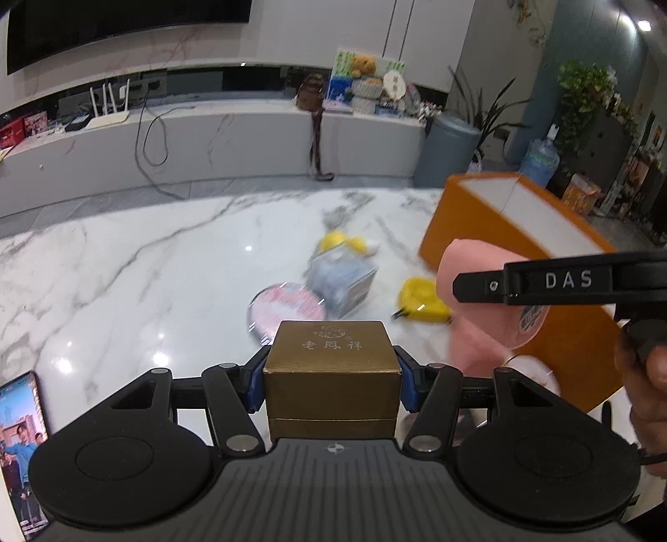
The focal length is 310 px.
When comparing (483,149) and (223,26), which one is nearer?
(223,26)

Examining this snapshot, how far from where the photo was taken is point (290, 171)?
1.314 m

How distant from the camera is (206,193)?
3.715 feet

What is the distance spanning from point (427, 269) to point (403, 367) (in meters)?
0.278

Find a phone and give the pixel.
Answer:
(23, 437)

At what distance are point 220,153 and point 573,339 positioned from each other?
1.287 m

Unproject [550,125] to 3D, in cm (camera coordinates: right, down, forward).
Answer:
(172.6, -123.8, 183.2)

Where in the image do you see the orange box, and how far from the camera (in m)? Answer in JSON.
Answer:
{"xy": [500, 233], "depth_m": 0.276}

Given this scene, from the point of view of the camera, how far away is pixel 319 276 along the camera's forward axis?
280 mm

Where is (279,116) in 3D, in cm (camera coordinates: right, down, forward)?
(-22.3, -65.6, 112.2)

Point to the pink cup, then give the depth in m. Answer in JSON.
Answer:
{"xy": [474, 256], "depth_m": 0.179}

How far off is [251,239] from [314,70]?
1314 millimetres

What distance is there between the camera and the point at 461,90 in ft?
4.570

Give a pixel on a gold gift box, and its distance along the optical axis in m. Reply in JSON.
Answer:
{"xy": [331, 367], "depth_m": 0.111}

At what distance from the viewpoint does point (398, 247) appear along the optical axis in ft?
1.293

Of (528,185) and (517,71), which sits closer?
(528,185)

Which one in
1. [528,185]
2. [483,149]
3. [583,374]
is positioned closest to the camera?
[583,374]

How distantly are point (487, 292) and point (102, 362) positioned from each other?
0.288 meters

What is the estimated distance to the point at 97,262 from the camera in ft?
0.924

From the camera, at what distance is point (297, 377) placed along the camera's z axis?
0.360ft

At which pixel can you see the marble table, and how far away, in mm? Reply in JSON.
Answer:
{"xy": [124, 267], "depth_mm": 287}

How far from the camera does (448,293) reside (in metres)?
0.190
